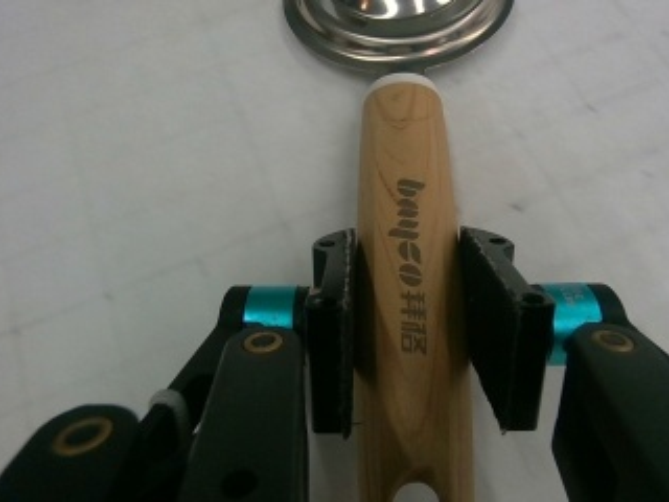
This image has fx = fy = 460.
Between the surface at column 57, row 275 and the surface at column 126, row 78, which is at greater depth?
the surface at column 126, row 78

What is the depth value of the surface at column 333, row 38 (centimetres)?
~14 cm

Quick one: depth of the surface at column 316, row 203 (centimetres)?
~12 cm

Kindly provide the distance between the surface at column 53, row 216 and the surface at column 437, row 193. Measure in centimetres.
~11 cm

